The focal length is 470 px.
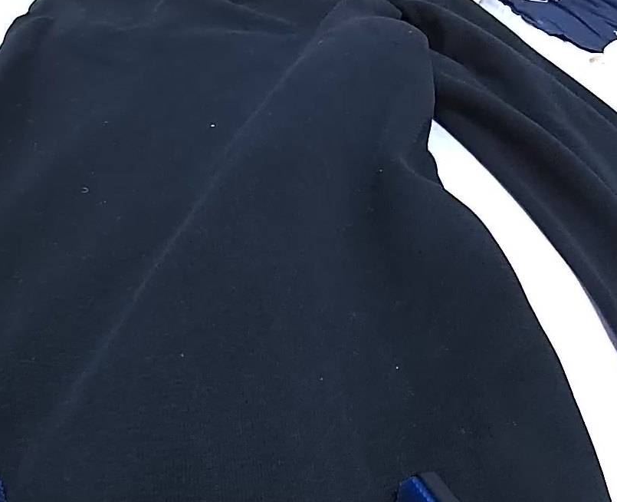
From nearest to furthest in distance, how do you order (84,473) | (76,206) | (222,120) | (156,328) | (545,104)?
(84,473) → (156,328) → (76,206) → (222,120) → (545,104)

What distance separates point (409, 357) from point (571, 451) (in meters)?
0.060

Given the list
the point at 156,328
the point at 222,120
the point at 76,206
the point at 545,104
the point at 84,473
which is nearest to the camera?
the point at 84,473

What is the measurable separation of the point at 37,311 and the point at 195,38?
241mm

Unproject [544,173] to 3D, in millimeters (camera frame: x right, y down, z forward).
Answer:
(133, -47, 238)

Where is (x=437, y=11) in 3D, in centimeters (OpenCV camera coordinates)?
(11.5, -19.8, 34.7)

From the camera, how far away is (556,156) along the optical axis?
237 millimetres

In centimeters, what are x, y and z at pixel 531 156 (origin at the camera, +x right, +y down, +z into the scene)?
(12.7, -5.6, 24.2)

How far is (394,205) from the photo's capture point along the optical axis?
0.165 metres

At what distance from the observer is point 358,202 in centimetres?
16.5

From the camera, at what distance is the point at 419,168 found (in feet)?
0.609

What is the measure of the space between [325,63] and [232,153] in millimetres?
89

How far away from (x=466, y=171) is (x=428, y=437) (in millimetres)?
157

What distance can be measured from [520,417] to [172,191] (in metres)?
0.142

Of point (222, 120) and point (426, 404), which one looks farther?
point (222, 120)

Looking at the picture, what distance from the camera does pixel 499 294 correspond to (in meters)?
0.144

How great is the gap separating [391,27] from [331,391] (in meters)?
0.242

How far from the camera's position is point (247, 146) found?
172 mm

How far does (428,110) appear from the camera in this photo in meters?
0.222

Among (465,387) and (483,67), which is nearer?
(465,387)

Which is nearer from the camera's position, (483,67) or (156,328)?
(156,328)

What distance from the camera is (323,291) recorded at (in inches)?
5.39

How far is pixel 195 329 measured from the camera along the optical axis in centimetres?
12.0
